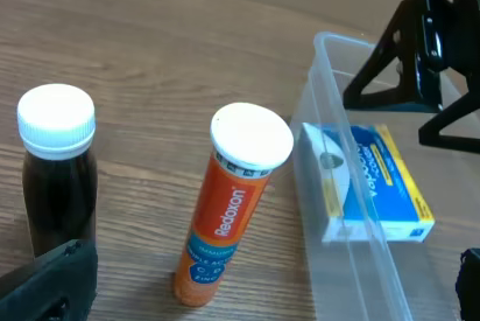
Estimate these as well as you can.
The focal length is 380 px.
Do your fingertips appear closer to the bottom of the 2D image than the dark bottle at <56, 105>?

yes

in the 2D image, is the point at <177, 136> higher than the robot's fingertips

yes

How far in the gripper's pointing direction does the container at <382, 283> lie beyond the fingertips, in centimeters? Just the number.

5.3

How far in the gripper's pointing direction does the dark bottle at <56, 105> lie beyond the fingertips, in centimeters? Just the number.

7.5

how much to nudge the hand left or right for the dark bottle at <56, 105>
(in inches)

left: 3.6

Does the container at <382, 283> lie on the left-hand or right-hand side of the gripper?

right

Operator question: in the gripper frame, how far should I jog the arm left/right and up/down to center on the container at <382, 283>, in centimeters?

right: 4.9 / down: 6.7

